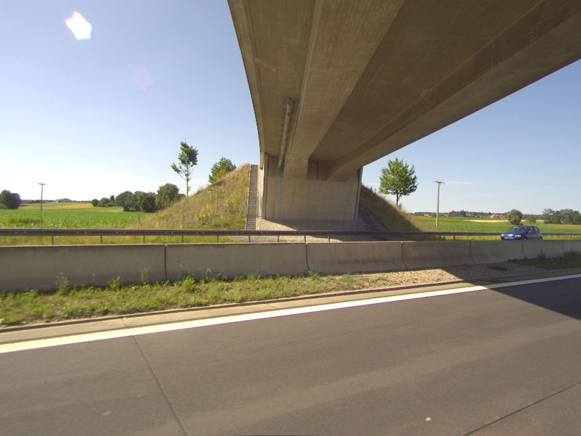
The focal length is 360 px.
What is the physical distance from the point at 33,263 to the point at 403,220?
37.6 m

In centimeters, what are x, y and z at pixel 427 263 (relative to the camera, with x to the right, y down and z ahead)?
(429, 136, 1137)

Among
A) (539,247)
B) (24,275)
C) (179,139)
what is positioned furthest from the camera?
(179,139)

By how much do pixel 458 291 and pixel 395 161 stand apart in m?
37.5

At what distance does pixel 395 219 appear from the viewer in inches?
1538

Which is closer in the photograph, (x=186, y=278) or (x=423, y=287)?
(x=186, y=278)

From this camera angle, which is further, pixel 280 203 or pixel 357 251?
pixel 280 203

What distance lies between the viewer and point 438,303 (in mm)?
6723

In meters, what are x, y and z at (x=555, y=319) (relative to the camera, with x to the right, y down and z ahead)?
(4.20, 1.55, 5.83)

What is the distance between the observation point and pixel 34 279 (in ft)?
19.4

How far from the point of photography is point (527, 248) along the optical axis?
15134mm

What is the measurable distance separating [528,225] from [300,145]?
21990 millimetres

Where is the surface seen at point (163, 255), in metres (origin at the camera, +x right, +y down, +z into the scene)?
(-2.58, 0.74, 7.18)

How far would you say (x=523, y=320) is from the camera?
574cm

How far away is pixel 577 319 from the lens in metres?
5.88

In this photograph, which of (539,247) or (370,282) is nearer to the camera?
(370,282)

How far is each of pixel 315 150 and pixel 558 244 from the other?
664 inches

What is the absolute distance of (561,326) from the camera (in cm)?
546

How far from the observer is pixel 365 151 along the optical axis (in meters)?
23.9

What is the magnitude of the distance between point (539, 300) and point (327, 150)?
22478mm

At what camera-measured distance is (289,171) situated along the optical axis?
30.4 metres

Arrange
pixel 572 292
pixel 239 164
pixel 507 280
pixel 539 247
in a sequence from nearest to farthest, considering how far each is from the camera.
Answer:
pixel 572 292
pixel 507 280
pixel 539 247
pixel 239 164

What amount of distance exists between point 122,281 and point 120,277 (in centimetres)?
10
